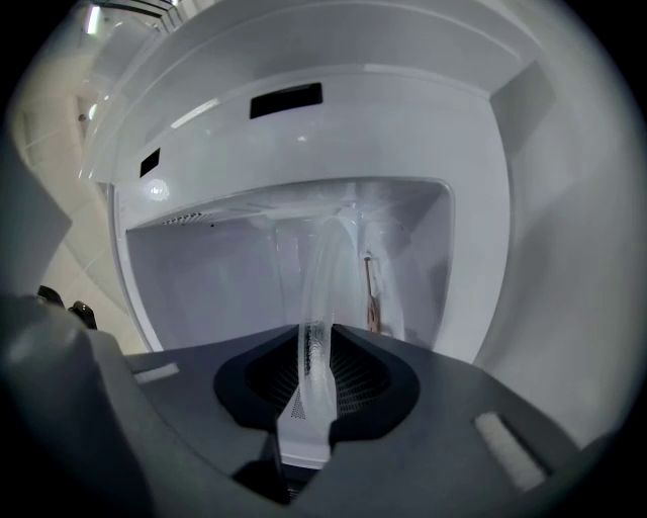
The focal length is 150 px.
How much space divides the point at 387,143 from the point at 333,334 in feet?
0.35

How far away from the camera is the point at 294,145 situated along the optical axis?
0.04 m

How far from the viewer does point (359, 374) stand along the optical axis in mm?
73

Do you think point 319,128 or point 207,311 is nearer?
point 319,128

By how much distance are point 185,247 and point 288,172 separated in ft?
0.44

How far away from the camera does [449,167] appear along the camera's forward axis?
0.115ft

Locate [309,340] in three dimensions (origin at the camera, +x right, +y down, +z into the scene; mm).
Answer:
(-11, 61, 101)

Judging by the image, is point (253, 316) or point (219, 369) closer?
point (219, 369)

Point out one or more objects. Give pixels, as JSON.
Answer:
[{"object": "clear glass turntable plate", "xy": [322, 293]}]

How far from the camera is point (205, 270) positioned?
13.3 centimetres

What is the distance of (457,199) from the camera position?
37mm

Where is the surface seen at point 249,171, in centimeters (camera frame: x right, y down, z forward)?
(-2.3, -2.6, 4.1)

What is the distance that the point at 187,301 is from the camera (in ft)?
0.35

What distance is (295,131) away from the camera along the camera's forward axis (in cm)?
3.7

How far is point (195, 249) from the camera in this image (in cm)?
12.0

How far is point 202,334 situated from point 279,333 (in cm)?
10.0

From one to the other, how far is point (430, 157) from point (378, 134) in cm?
1.7

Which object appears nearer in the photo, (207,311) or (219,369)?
(219,369)
